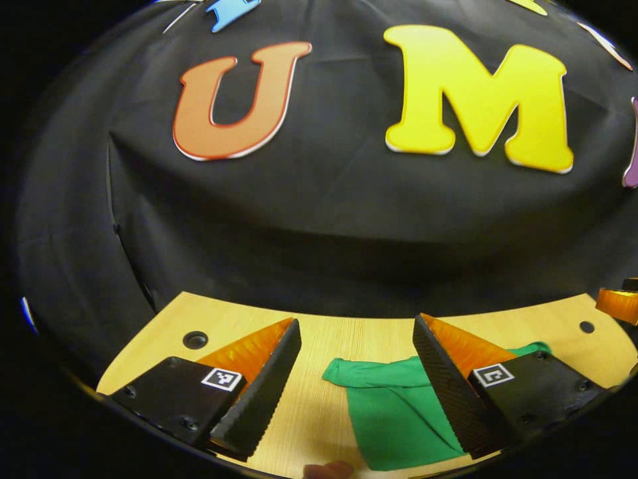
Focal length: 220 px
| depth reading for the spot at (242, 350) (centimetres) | 9.6 |
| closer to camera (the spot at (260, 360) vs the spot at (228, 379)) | spot at (228, 379) |
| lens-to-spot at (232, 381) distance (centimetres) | 6.3 |
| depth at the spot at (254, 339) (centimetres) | 10.9 |
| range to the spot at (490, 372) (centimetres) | 4.8 |
